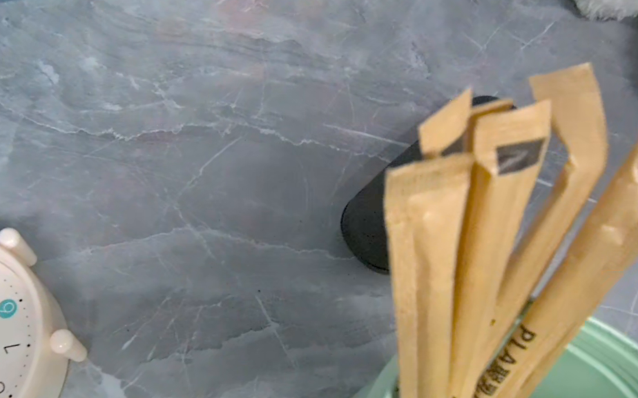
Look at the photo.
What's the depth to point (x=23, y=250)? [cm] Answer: Close to 26.1 cm.
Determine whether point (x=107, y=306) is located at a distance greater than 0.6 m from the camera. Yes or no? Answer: no
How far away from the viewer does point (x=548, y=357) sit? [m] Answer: It's 0.114 m away.
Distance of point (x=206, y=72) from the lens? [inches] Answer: Depth: 14.8 in.
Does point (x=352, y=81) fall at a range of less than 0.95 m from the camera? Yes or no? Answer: yes
